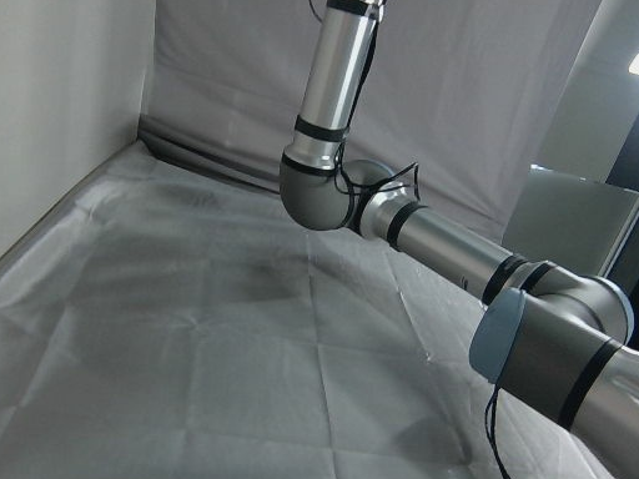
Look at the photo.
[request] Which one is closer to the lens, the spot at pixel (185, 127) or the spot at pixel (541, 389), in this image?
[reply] The spot at pixel (541, 389).
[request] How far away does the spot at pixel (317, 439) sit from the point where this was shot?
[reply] 701 millimetres.
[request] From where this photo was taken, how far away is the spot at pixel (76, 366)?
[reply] 691 millimetres.
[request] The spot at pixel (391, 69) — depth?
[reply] 1302 millimetres.
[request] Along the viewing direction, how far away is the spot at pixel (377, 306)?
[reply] 1028 millimetres.
